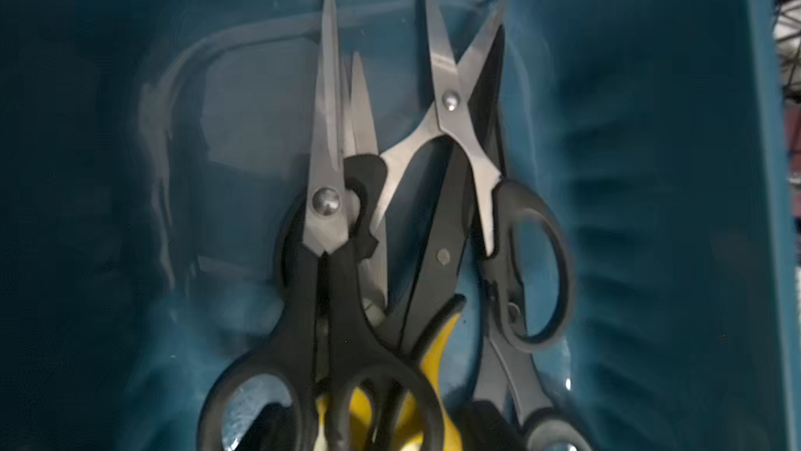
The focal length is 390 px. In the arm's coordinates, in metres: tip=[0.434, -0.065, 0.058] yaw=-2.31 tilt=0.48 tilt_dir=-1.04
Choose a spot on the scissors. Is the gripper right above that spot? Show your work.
Scissors: at (325, 291)
Going straight down, the gripper lands at: (365, 389)
Gap right in the picture ≈ -0.010 m
Gap up in the picture ≈ 0.026 m
Picture right, in the arm's axes = (cos(yaw), sin(yaw)) = (cos(-2.31), sin(-2.31)) = (-0.674, -0.739)
Picture up, in the arm's axes = (-sin(yaw), cos(yaw)) = (0.739, -0.674)
Move = gap right × picture right + gap up × picture up = -0.010 × (-0.674, -0.739) + 0.026 × (0.739, -0.674) = (0.026, -0.010) m
Goal = tip + move = (0.434, -0.065) + (0.026, -0.010) = (0.460, -0.075) m
Distance to move = √(0.026² + (-0.010)²) = 0.028 m
Lined up (within 0.02 m)? 0.028 ≥ 0.02, so no
